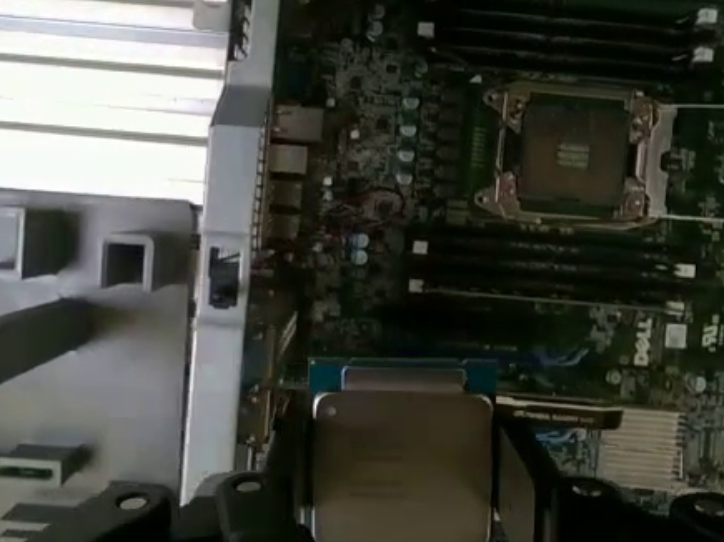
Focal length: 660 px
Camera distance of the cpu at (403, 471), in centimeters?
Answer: 15.8 centimeters.
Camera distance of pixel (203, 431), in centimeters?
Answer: 21.8 centimeters.
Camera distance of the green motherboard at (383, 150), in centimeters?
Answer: 35.9 centimeters.
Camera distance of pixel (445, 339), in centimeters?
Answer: 36.9 centimeters.
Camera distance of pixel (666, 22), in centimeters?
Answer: 35.4 centimeters.
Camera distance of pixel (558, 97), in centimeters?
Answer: 35.8 centimeters.
